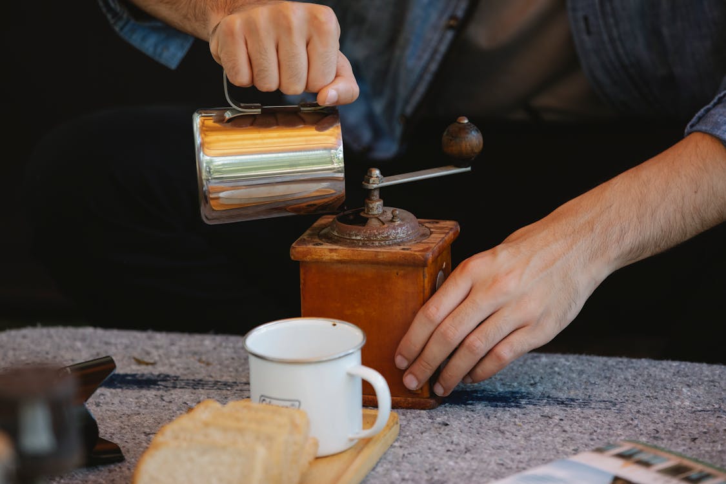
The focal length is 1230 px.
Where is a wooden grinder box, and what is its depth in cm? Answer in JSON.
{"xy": [376, 292], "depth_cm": 86.2}
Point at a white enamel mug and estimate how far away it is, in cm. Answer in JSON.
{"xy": [317, 377], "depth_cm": 76.2}
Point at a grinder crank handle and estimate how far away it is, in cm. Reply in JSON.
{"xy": [452, 146], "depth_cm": 88.6}
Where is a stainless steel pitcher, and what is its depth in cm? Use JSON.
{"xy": [268, 161], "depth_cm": 85.1}
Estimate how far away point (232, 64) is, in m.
0.87
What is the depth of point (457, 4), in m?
1.14
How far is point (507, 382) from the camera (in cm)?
93.5
